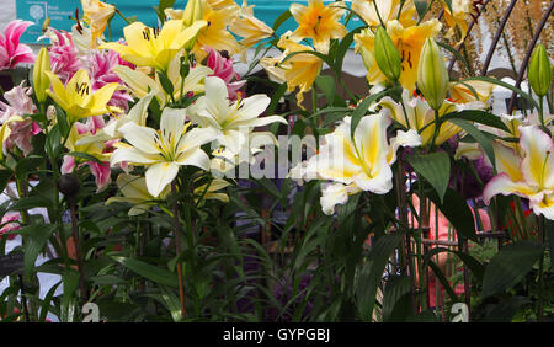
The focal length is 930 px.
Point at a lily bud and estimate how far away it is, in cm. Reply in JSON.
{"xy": [432, 74], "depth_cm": 148.9}
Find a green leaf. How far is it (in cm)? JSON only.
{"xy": [374, 272], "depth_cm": 155.3}
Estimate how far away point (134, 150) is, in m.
1.548
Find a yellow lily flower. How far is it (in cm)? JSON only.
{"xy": [356, 159], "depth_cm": 155.8}
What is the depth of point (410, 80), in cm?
163.0
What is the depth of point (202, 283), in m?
1.701
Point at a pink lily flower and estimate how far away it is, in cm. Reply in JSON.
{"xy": [92, 165], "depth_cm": 173.1}
